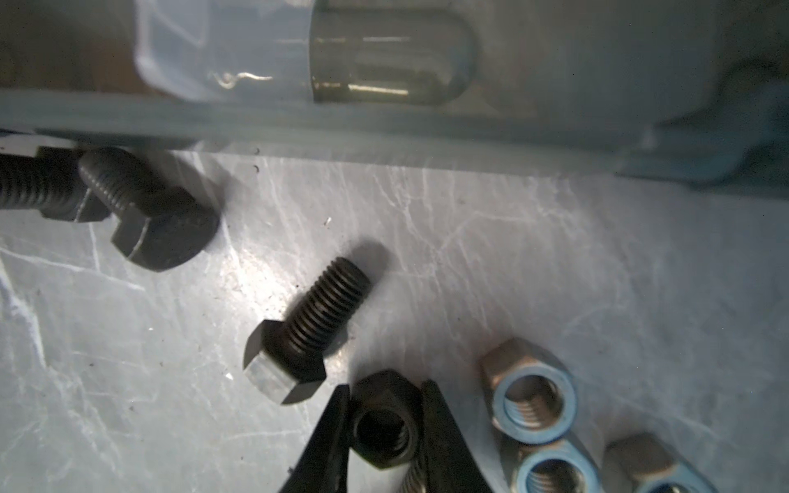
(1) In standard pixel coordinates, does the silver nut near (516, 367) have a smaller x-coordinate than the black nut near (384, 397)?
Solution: No
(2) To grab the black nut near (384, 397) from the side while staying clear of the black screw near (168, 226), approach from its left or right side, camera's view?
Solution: Right
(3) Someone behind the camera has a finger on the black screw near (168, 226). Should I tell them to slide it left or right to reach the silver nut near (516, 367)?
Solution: Right
